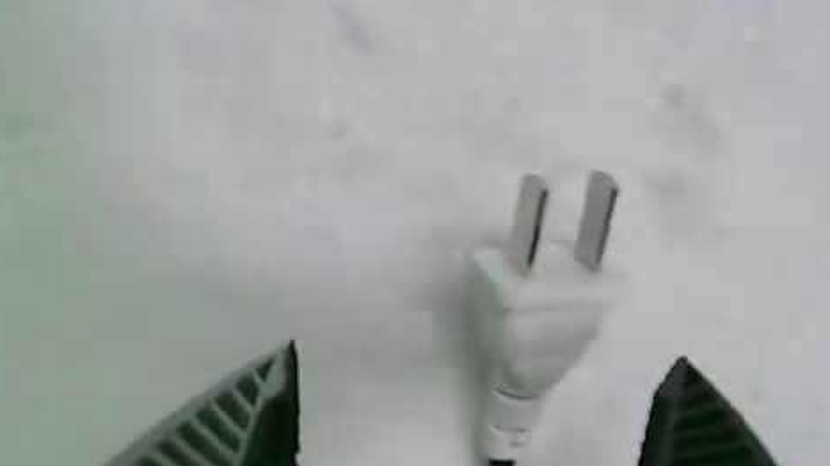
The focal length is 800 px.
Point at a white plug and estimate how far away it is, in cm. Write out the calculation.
Position in the image: (542, 301)
Edges: (473, 318), (603, 315)
Size in pixels = sqrt((603 - 473)^2 + (318 - 315)^2) = 130 px
Real size ≈ 2.2 cm
Depth = focal length * real size / size in pixels = 800 * 2.2 / 130 = 13.5 cm
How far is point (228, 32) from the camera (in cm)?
14.7
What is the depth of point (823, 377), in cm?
14.0
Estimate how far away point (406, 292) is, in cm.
15.3
